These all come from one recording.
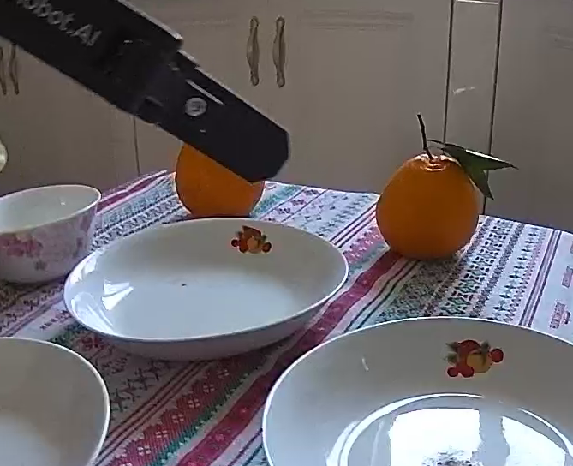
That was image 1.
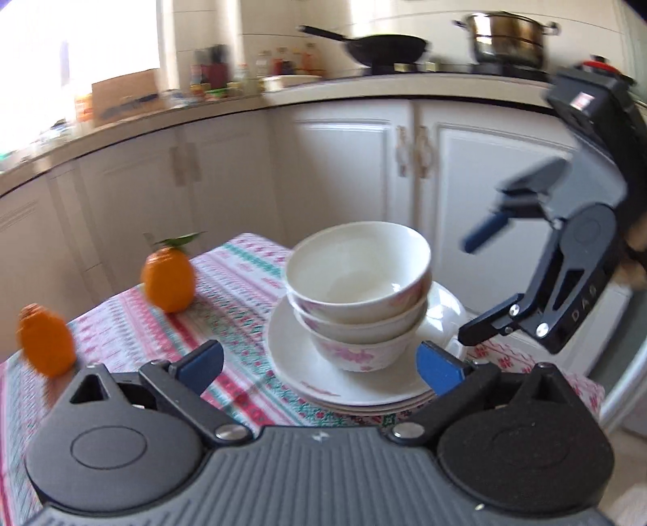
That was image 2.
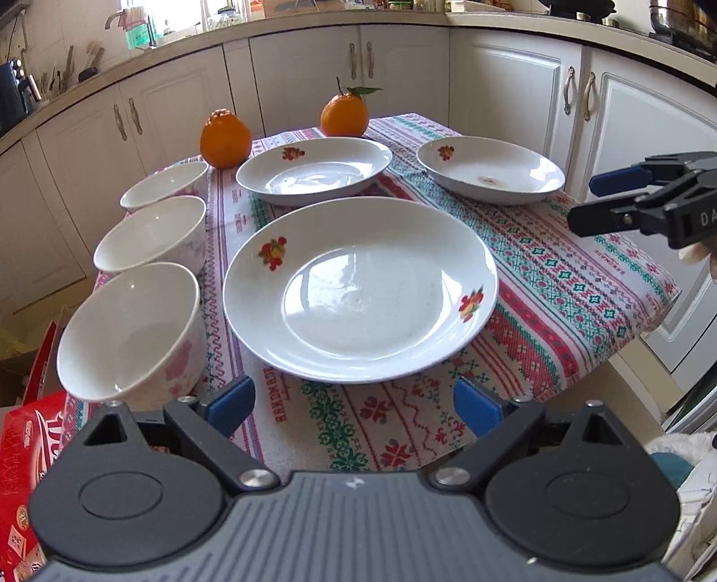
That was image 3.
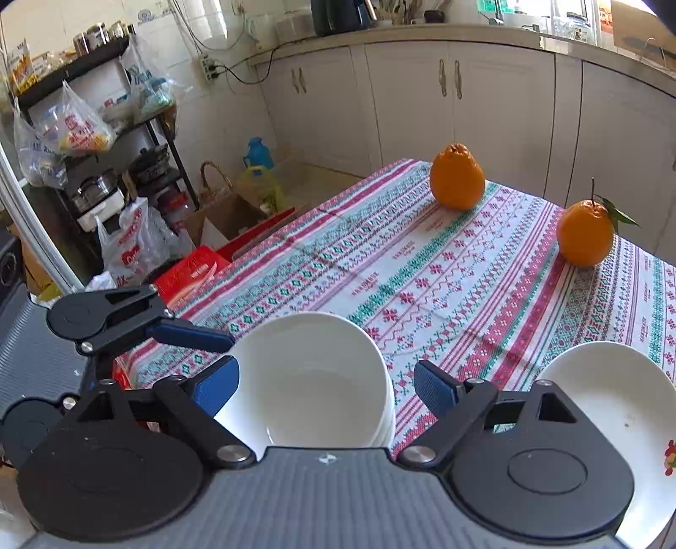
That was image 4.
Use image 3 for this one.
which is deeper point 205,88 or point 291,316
point 205,88

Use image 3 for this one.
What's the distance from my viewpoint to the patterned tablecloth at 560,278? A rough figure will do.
around 24 cm

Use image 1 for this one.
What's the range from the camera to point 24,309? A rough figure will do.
around 44 cm

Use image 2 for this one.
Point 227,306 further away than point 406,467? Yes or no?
yes

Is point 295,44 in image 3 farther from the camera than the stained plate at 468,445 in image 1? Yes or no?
yes

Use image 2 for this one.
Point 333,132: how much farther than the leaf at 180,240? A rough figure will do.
around 54 cm

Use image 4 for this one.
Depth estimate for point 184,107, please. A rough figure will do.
around 138 cm

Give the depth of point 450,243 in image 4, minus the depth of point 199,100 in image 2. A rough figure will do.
-84 cm

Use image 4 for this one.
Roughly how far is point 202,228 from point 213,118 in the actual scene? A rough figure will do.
around 87 cm

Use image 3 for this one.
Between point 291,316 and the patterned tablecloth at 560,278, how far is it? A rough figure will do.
around 22 cm

